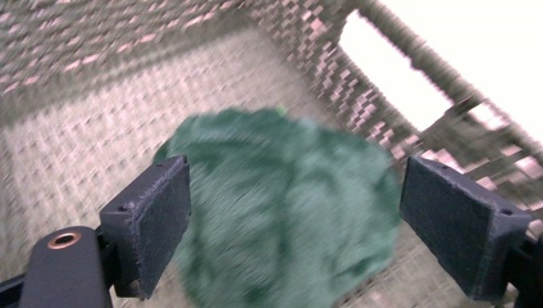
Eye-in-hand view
> Please verify whether the lens is less than 13 cm from the surface at (523, 27). Reply YES or NO.
NO
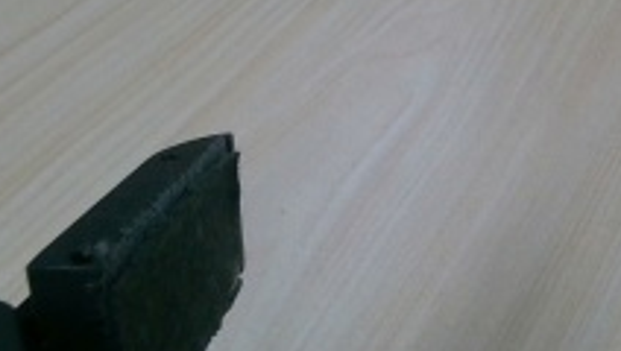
> Please verify whether the lens is less than 40 cm from the surface at (341, 200). Reply YES or NO.
YES
